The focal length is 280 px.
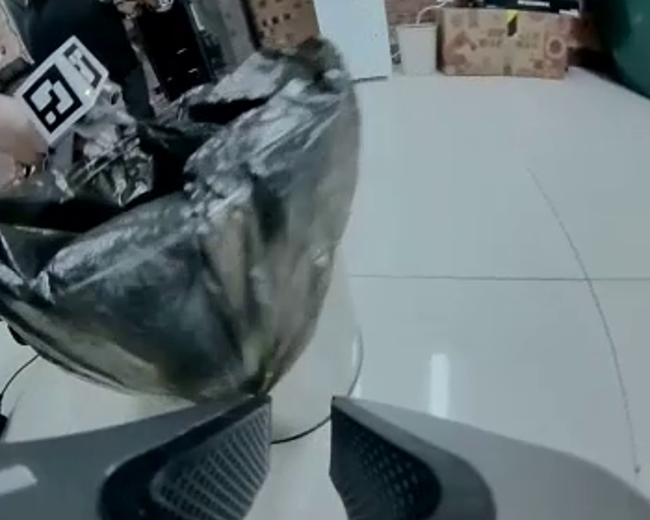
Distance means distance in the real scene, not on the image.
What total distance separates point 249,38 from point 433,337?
1844 mm

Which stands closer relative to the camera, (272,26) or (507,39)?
(507,39)

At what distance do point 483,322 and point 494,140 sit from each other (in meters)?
0.58

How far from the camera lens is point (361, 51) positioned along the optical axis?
1139 millimetres

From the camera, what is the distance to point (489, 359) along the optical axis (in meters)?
0.32

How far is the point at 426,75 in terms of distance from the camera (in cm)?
119.8

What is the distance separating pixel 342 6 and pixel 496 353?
1418mm

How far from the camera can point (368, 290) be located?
43.2 centimetres

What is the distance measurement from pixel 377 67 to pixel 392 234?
111.7 centimetres

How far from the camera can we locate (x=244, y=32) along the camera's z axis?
4.390 feet

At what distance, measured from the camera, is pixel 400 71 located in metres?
1.32

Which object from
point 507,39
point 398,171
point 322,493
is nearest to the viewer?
point 322,493

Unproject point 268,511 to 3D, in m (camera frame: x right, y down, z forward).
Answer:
(-0.058, 0.282, 0.245)

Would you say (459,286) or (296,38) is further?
(296,38)

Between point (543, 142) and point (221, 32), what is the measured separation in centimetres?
163.3

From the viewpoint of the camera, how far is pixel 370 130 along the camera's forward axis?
83.1 centimetres

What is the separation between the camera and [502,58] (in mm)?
1024

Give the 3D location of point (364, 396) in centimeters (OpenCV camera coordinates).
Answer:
(5.1, 16.8, 32.4)

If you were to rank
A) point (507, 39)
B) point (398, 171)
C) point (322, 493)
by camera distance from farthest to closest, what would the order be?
point (507, 39)
point (398, 171)
point (322, 493)

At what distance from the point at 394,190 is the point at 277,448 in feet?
1.73

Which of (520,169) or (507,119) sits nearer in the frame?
(520,169)

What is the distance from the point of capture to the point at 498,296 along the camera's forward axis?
0.38 metres

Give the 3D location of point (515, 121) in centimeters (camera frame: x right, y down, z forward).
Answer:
(60.1, -43.1, 74.6)
